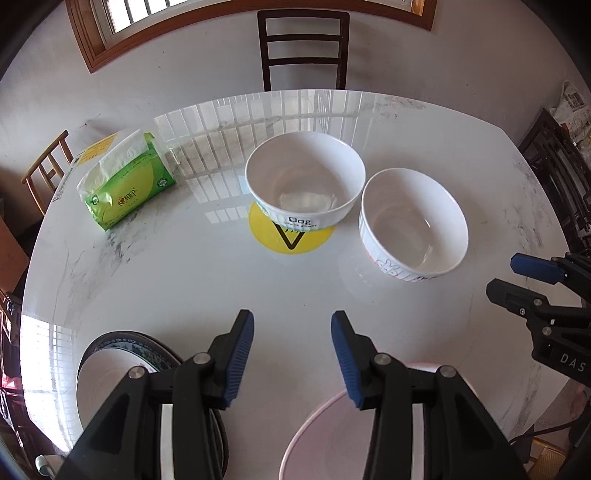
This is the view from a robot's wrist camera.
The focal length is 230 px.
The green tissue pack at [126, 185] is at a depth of 8.9 inches.
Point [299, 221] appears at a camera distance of 7.6 inches.
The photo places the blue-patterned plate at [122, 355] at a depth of 6.1 inches.
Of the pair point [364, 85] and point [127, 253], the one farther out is point [364, 85].
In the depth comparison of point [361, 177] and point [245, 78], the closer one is point [361, 177].
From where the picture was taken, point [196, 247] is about 9.5 inches away.
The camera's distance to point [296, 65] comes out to 28.4 inches.
